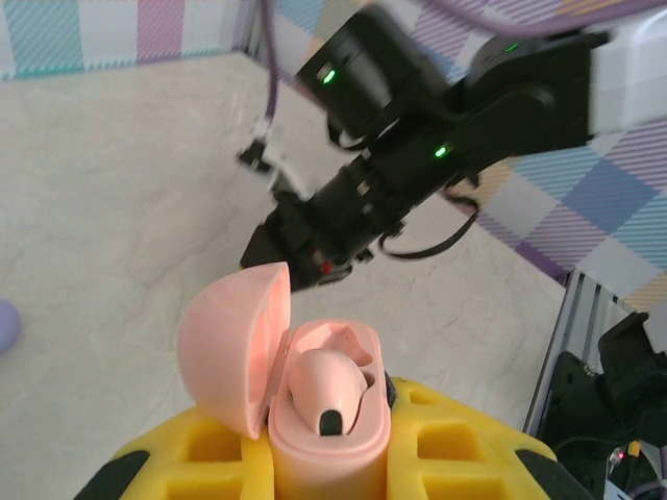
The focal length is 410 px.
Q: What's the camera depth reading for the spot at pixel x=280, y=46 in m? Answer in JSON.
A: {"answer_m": 0.814}
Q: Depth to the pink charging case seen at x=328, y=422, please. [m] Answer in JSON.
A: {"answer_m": 0.060}
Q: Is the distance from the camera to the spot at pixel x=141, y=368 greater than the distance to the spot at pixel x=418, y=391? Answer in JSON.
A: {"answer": true}
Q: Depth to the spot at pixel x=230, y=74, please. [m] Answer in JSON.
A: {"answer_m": 0.708}
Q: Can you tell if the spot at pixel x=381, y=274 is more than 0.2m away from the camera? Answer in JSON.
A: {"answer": true}
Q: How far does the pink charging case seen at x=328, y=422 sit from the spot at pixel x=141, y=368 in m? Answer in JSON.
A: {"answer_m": 0.311}
